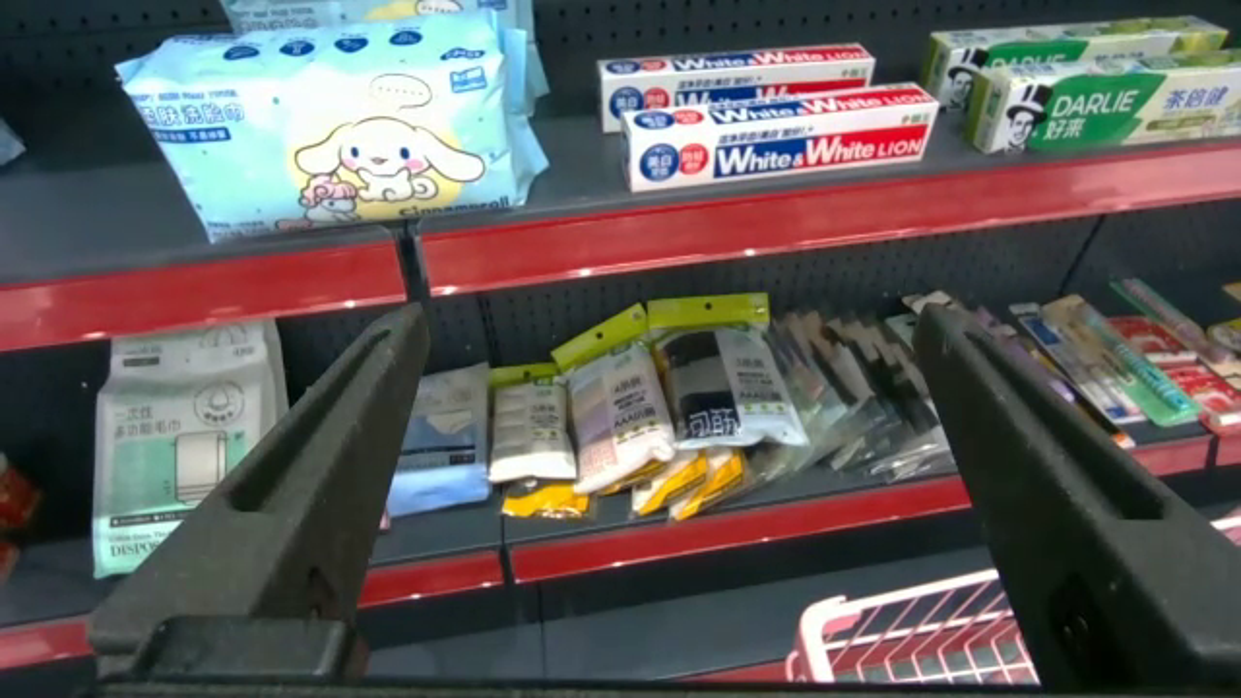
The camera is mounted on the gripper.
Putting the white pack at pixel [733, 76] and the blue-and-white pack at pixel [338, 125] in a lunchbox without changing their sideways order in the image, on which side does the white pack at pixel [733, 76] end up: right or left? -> right
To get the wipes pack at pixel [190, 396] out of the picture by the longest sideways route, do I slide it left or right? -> right
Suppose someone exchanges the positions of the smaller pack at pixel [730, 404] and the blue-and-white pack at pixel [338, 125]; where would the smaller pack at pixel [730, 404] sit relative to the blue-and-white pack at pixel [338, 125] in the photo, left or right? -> left
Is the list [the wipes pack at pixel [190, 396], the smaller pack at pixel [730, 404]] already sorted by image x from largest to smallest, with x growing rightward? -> no
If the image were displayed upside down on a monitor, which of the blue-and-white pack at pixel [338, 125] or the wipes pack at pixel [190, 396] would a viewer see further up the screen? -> the wipes pack
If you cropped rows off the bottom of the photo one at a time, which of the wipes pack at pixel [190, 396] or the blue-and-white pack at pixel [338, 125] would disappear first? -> the wipes pack
